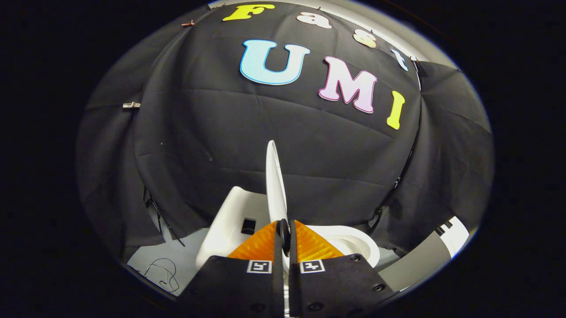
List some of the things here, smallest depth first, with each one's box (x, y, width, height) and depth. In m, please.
pink letter a: [319, 56, 58, 58]; 0.584 m
yellow letter I: [387, 91, 18, 38]; 0.756 m

